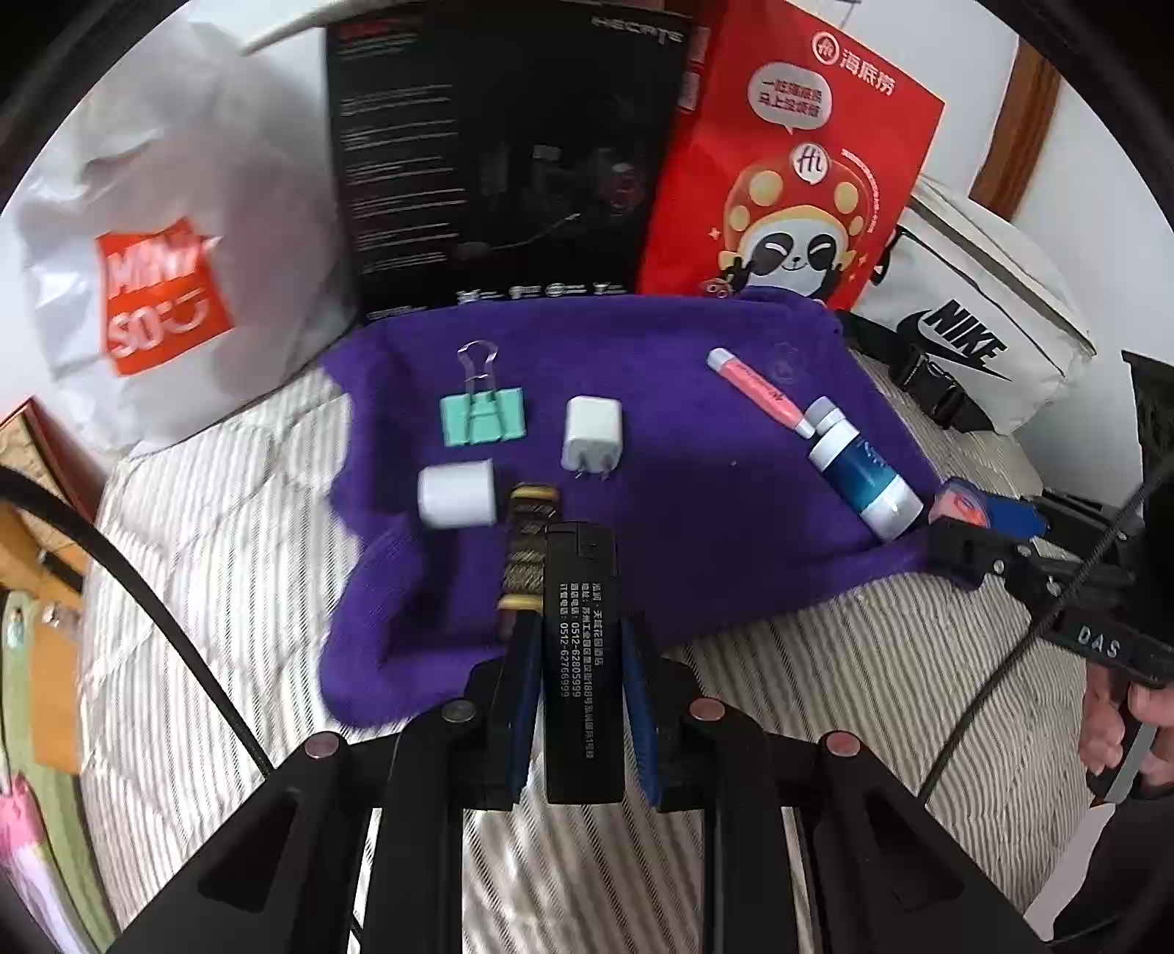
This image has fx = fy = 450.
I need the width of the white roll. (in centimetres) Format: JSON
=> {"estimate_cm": 3.4}
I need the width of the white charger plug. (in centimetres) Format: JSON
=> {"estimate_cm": 2.9}
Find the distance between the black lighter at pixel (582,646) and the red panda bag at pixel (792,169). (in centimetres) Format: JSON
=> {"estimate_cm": 33.2}
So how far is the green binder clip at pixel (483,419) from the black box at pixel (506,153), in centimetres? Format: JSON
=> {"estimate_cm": 16.5}
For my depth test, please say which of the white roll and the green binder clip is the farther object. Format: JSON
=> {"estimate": "green binder clip"}
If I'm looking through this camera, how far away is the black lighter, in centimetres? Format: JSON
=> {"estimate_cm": 11.5}
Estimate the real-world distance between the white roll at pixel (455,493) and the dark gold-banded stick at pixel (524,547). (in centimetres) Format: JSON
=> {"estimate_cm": 3.8}
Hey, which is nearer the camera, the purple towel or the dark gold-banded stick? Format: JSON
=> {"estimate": "dark gold-banded stick"}
